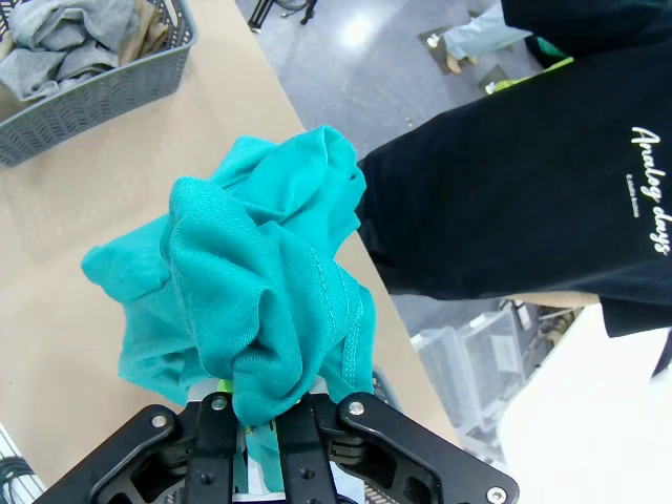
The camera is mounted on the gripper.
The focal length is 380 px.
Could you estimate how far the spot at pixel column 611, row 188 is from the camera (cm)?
31.7 centimeters
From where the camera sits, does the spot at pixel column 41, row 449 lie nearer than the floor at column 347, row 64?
yes
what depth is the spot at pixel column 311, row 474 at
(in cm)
7.7 centimeters
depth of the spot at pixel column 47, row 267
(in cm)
38.3 centimeters
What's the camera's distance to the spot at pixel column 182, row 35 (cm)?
39.3 centimeters
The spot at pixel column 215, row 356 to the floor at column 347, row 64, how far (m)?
1.758 meters
